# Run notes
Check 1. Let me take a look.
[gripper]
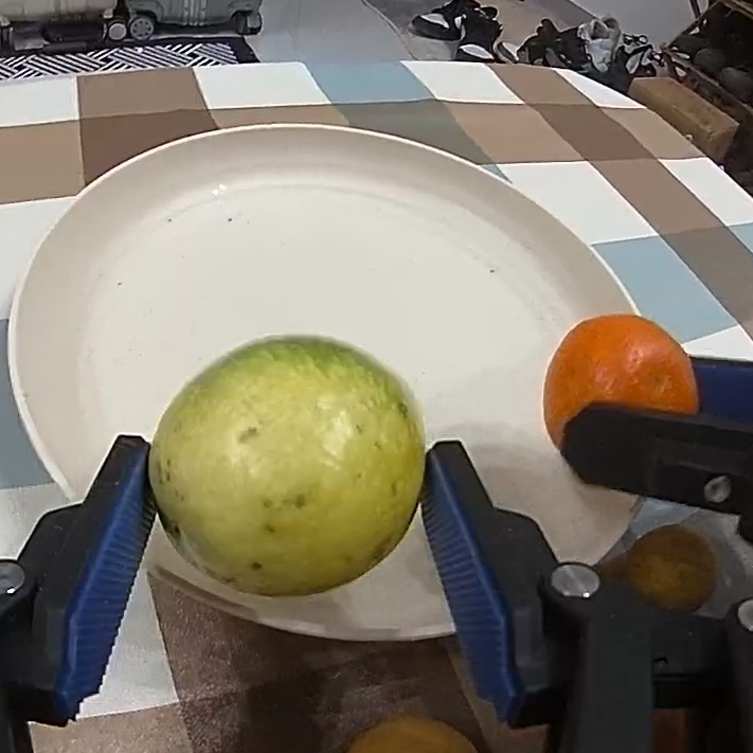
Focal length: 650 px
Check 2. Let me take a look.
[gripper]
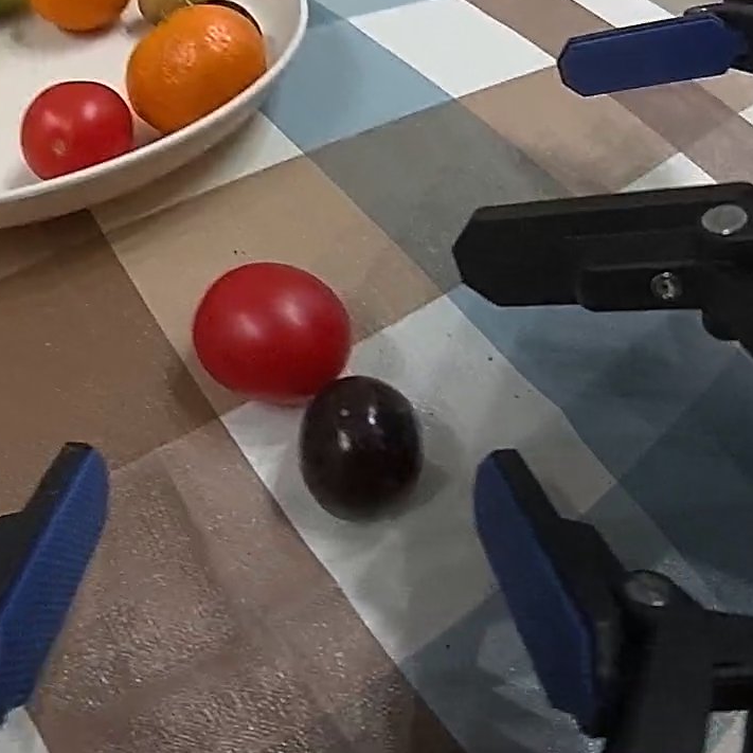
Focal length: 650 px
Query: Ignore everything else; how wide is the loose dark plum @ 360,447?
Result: Looks like 2.9 cm.
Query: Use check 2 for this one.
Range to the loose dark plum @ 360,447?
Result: It's about 14.3 cm away.
